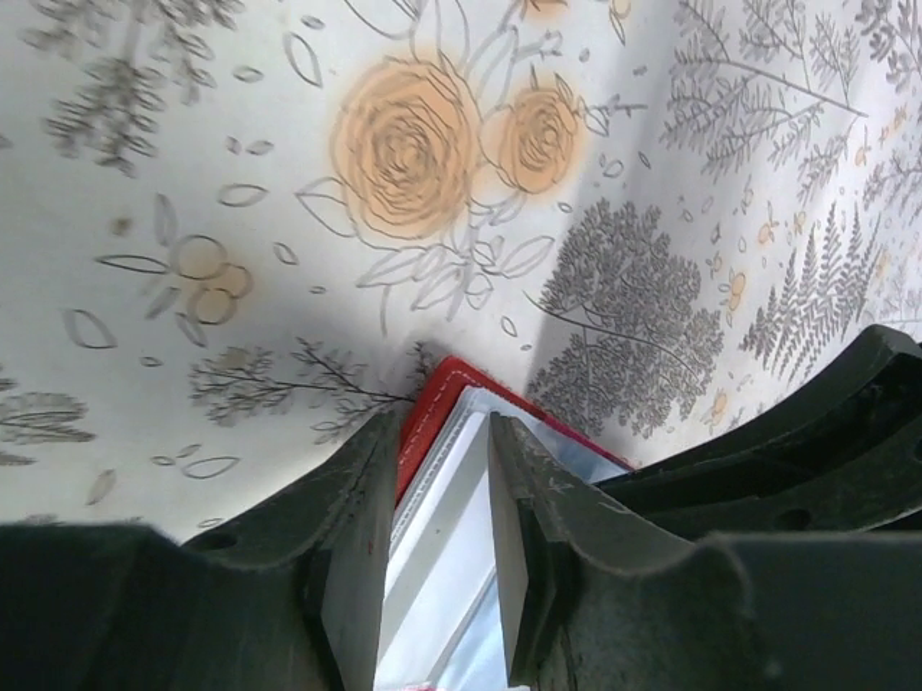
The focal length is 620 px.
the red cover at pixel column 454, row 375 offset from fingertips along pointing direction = 2 centimeters.
